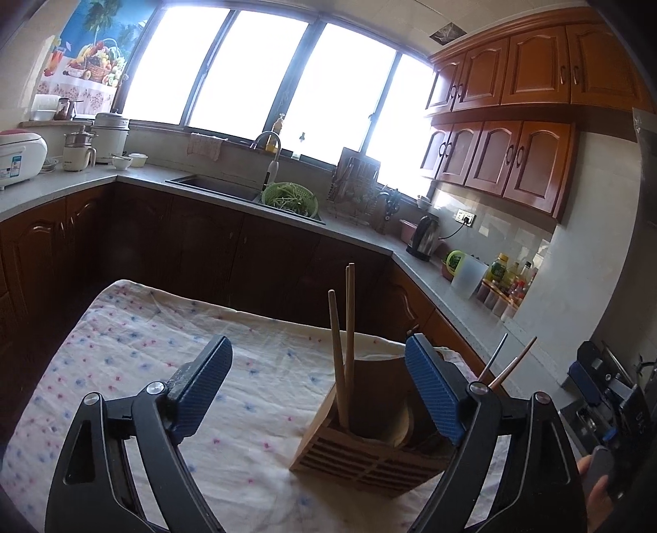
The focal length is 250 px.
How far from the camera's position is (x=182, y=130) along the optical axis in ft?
4.723

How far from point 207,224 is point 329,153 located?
3.449 ft

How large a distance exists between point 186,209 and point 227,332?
0.848 m

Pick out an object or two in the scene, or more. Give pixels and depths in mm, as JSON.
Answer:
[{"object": "wooden holder", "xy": [370, 447], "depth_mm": 177}, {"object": "cloth-covered worktop", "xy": [123, 349], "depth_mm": 275}]

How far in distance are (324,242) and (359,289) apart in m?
0.311

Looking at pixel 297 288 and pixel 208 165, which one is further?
pixel 208 165

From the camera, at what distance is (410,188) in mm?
1836

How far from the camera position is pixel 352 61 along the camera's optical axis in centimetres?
141.1

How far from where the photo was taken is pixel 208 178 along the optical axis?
140.5cm

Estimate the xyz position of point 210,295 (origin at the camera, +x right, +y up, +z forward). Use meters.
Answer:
(-0.537, -0.133, 1.211)

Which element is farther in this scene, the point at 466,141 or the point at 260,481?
the point at 466,141

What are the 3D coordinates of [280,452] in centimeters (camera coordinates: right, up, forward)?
(-4.2, -21.7, 24.2)

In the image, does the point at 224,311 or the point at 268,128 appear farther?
the point at 268,128

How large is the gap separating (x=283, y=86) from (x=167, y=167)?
0.974 m

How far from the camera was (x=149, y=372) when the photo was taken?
265mm

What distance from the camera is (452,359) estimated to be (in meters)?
0.521

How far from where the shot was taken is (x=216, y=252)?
1.123 meters

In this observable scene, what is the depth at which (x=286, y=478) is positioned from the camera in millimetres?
210
